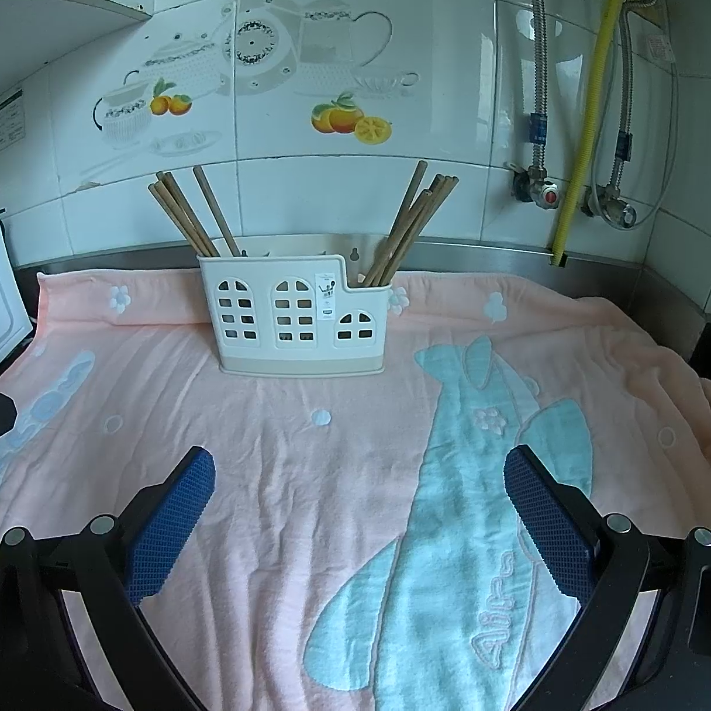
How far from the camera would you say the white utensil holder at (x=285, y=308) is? around 13.9 in
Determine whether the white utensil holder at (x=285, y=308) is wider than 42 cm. no
